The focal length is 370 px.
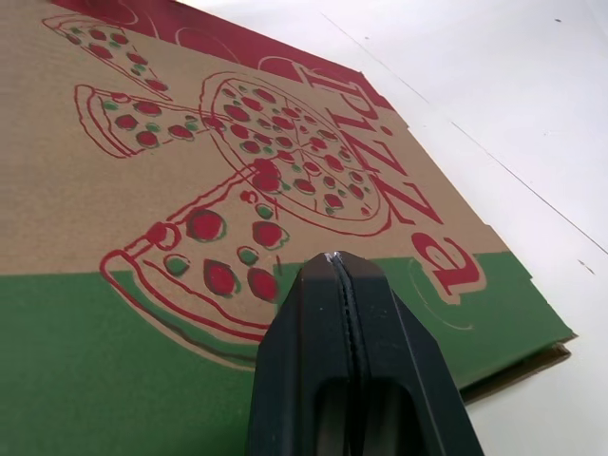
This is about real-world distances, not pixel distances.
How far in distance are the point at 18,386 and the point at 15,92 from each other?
85 millimetres

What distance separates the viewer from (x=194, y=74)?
157mm

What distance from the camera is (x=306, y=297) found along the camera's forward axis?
0.236 ft

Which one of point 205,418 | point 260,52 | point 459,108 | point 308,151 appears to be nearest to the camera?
point 205,418

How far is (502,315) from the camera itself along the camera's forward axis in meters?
0.14

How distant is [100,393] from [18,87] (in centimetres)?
9.3

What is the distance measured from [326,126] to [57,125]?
0.387 ft

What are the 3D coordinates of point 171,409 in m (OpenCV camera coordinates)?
(-0.026, 0.036, 0.073)

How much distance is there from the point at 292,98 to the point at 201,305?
13.4 centimetres

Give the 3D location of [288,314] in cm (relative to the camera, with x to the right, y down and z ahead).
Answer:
(-0.3, 1.7, 7.3)

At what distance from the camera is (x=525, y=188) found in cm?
27.8

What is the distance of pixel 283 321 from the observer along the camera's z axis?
7.2 cm

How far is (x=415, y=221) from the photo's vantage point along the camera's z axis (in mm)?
163

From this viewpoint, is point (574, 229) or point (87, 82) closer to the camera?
point (87, 82)

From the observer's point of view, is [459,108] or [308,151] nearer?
[308,151]

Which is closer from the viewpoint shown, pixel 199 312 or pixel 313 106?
pixel 199 312

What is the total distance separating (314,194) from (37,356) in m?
0.10

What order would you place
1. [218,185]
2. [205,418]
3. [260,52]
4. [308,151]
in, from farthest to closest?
[260,52], [308,151], [218,185], [205,418]

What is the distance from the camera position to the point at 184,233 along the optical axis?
0.325 ft

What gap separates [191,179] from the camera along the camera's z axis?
11.4 centimetres

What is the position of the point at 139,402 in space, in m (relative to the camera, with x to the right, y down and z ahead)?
(-0.032, 0.033, 0.071)

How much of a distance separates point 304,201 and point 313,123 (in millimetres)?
66

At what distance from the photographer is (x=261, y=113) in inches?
6.43
